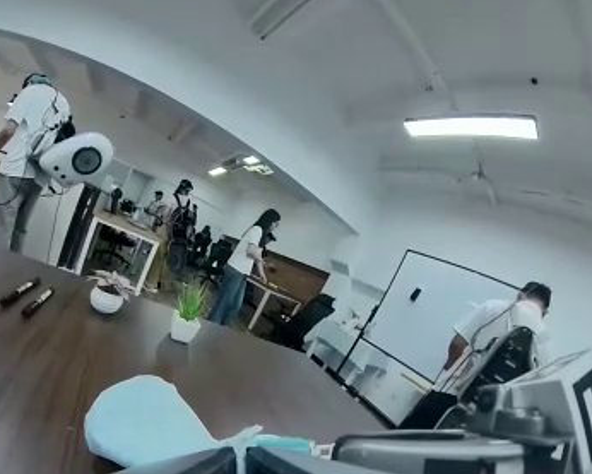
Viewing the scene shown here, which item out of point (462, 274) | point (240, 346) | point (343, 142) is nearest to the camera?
point (240, 346)

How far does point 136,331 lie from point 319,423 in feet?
1.256

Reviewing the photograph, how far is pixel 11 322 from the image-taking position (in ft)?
0.654

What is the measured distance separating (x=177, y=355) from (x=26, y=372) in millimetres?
251

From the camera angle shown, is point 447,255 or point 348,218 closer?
point 447,255

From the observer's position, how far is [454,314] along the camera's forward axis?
5.871ft

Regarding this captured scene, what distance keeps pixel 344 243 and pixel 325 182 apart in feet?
3.463

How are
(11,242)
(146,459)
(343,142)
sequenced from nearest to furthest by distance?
1. (146,459)
2. (11,242)
3. (343,142)

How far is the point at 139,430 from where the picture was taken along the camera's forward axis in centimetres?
14.3

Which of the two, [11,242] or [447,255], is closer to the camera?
[11,242]

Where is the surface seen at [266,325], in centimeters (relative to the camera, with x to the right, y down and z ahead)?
(-46.2, 144.8, 405.6)

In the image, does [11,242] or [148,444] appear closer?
[148,444]

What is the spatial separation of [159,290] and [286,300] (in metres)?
1.983

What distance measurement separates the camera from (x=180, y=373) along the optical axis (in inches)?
12.78

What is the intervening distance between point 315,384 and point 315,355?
3204mm

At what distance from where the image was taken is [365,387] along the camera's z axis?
9.457 feet

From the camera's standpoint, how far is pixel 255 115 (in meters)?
2.883

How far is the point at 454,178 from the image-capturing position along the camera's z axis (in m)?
3.134

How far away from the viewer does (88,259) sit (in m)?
2.823

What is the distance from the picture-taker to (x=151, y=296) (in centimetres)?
273.3

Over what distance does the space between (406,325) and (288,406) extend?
5.981ft

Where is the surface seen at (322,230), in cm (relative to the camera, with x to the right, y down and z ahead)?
(45.6, -12.3, 462.5)

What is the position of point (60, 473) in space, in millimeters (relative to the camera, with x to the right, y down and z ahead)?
(-169, 164, 84)
